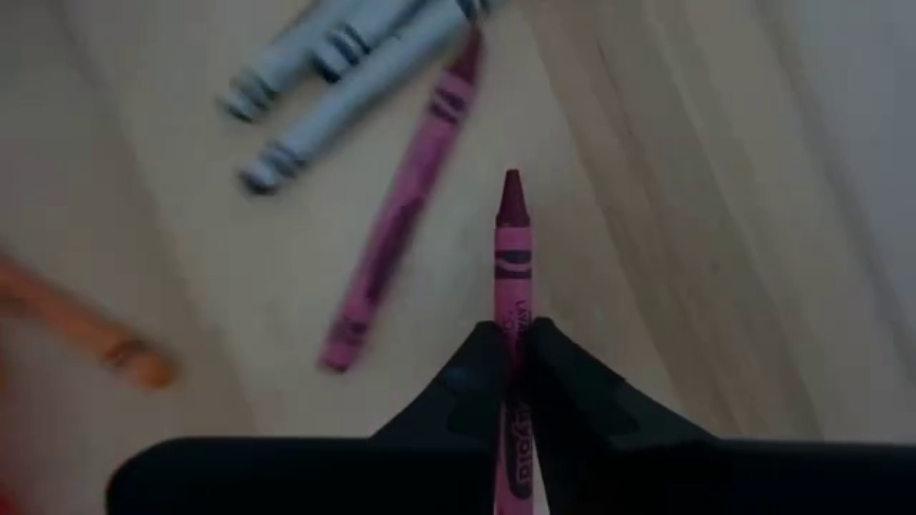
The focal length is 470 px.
how far is the magenta crayon at (510, 251) off the gripper line vertically in the hand cam

up: 0.9 inches

Depth to the magenta crayon at (510, 251), please.

3.9 inches

